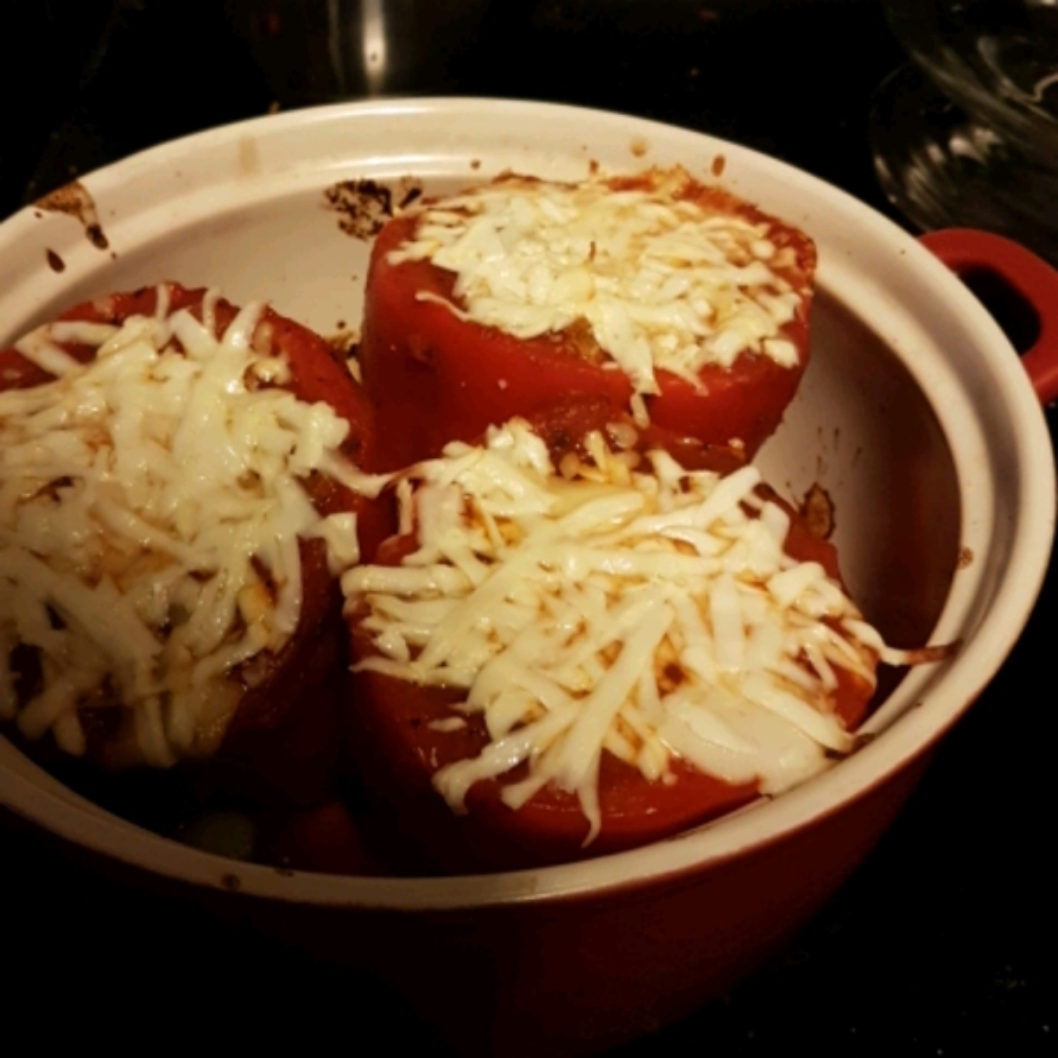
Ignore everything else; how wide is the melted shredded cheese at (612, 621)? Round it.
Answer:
3 inches.
